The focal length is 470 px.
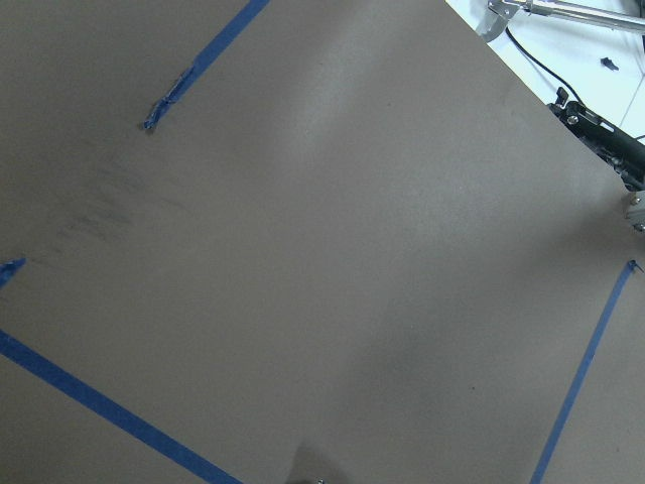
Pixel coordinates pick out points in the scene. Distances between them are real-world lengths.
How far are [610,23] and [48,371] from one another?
0.685 meters

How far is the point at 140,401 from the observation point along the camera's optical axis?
28.0 cm

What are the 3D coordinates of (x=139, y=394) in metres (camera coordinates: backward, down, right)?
(-0.280, 0.090, -0.110)

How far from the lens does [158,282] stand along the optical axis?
0.958ft

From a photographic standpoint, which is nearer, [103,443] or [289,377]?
[103,443]

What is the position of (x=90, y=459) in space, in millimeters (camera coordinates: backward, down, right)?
(-267, 123, -133)

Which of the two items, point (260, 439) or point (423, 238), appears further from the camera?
point (423, 238)

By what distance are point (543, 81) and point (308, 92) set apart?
1.217ft

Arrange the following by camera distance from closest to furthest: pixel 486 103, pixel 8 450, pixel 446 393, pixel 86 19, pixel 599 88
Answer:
pixel 8 450 < pixel 86 19 < pixel 446 393 < pixel 486 103 < pixel 599 88

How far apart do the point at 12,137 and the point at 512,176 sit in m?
0.370

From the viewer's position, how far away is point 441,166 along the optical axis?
15.00 inches

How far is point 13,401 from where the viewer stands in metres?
0.257

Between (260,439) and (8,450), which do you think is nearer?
(8,450)

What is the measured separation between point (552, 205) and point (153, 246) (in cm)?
33.8

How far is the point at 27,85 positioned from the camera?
27.9 cm

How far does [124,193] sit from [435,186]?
0.231m

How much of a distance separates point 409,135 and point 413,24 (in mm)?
97

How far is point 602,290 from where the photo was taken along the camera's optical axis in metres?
0.429

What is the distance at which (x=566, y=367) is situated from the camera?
403 millimetres

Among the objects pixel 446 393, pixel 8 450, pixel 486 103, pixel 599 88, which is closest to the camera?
pixel 8 450

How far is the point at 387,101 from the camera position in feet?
1.212

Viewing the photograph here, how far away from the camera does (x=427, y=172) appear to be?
0.375 meters

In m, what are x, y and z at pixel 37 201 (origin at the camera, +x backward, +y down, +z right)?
(-0.273, -0.025, -0.167)
